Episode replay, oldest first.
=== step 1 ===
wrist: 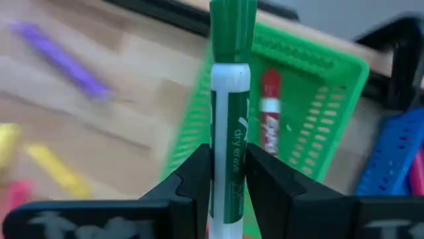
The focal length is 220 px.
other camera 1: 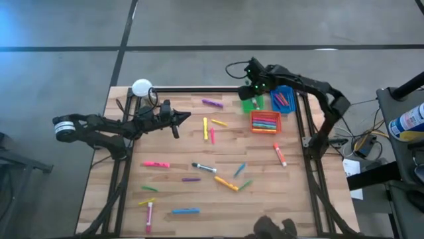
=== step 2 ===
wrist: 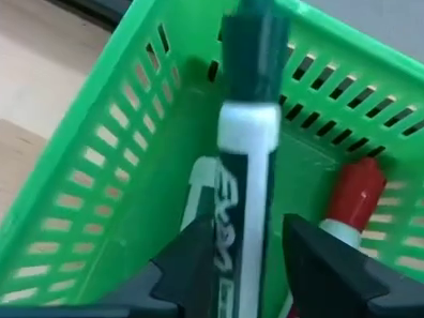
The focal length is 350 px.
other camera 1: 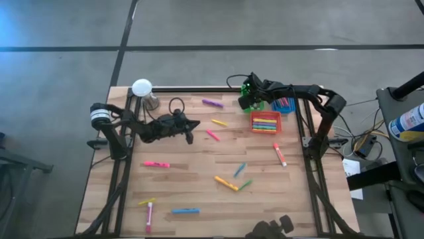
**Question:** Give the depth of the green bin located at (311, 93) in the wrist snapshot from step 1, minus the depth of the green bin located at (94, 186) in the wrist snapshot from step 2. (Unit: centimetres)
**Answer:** 9.9 centimeters.

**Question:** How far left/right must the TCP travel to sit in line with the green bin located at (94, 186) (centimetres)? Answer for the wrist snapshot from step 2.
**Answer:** 4.8 centimeters left.

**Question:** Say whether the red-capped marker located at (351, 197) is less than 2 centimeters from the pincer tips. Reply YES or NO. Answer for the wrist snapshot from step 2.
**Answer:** NO.

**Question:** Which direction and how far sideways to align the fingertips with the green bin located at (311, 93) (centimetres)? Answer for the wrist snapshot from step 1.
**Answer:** 8.5 centimeters right.

